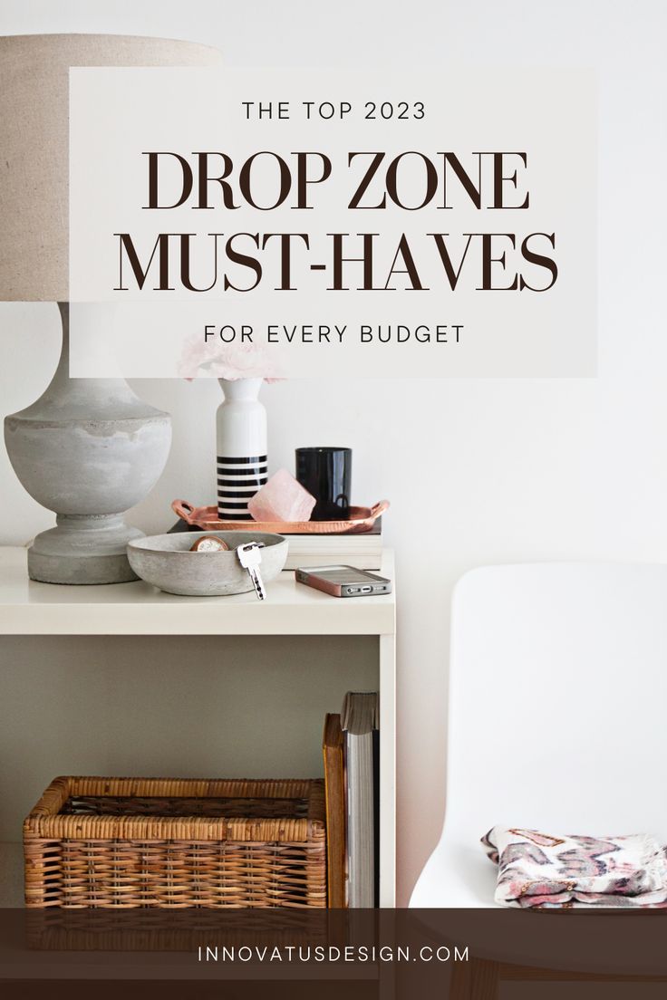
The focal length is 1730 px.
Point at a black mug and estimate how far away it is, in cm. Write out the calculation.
Pixel: (326, 480)
Edge pixels: (318, 448), (337, 520)
Size in pixels = sqrt((337 - 318)**2 + (520 - 448)**2) = 74 px
True size ~ 9.2 cm
Distance = focal length * true size / size in pixels = 1730 * 9.2 / 74 = 215.1 cm
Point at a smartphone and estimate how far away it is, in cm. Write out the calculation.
Pixel: (344, 581)
Edge pixels: (295, 575), (390, 587)
Size in pixels = sqrt((390 - 295)**2 + (587 - 575)**2) = 96 px
True size ~ 10.9 cm
Distance = focal length * true size / size in pixels = 1730 * 10.9 / 96 = 196.4 cm
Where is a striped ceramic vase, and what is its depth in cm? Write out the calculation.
Pixel: (240, 447)
Edge pixels: (236, 520), (243, 378)
Size in pixels = sqrt((243 - 236)**2 + (520 - 378)**2) = 142 px
True size ~ 17.5 cm
Distance = focal length * true size / size in pixels = 1730 * 17.5 / 142 = 213.2 cm
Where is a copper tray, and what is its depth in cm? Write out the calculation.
Pixel: (281, 528)
Edge pixels: (171, 508), (373, 524)
Size in pixels = sqrt((373 - 171)**2 + (524 - 508)**2) = 203 px
True size ~ 24.7 cm
Distance = focal length * true size / size in pixels = 1730 * 24.7 / 203 = 210.5 cm
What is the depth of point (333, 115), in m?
2.206
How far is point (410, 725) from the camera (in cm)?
228.8
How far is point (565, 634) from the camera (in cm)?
218.1
